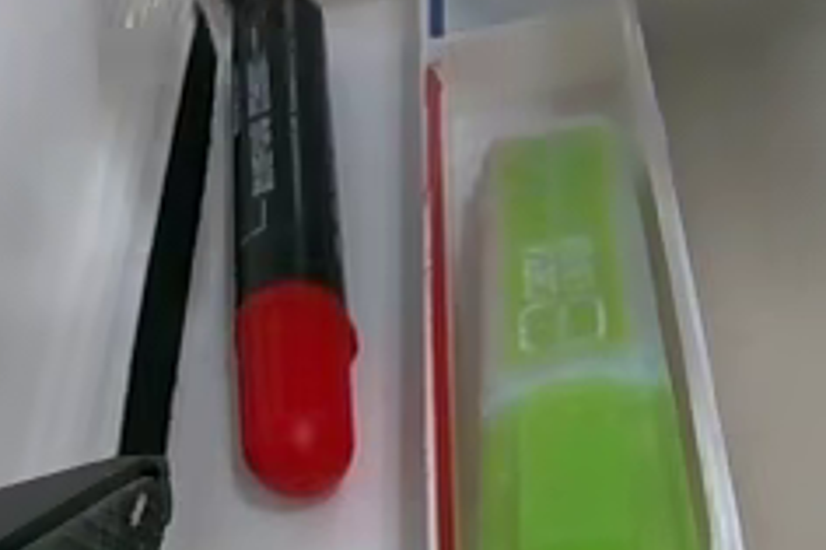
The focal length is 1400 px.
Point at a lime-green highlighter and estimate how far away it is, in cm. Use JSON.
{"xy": [589, 541], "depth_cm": 16.4}
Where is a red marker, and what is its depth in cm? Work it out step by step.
Pixel: (292, 324)
Opposite edges: (236, 243), (338, 240)
Apparent size = √((338 - 236)² + (243 - 240)²) = 102 px
True size ≈ 1.6 cm
Depth = focal length × true size / apparent size = 1400 × 1.6 / 102 = 22.0 cm
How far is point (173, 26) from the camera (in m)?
0.265
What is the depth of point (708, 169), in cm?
23.7
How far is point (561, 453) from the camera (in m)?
0.174
